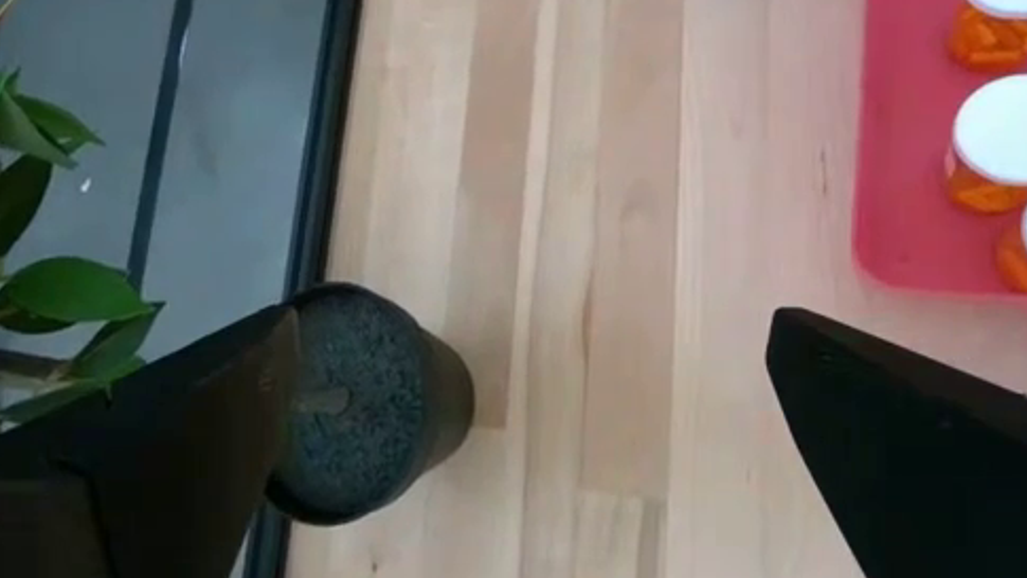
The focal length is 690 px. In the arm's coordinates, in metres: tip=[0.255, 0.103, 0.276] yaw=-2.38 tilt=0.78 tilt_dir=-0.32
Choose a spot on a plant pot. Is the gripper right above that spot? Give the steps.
Plant pot: at (382, 418)
Going straight down, the gripper lands at: (706, 418)
Error right in the image ≈ -0.147 m
Error up in the image ≈ 0.001 m
Image right, in the arm's axes = (cos(yaw), sin(yaw)) = (cos(-2.38), sin(-2.38)) = (-0.724, -0.690)
Image up, in the arm's axes = (-sin(yaw), cos(yaw)) = (0.690, -0.724)
Move = error right × image right + error up × image up = -0.147 × (-0.724, -0.690) + 0.001 × (0.690, -0.724) = (0.107, 0.101) m
Goal = tip + move = (0.255, 0.103) + (0.107, 0.101) = (0.362, 0.204) m
Distance to move = √(0.107² + 0.101²) = 0.147 m
Lined up (within 0.02 m)? 0.147 ≥ 0.02, so no
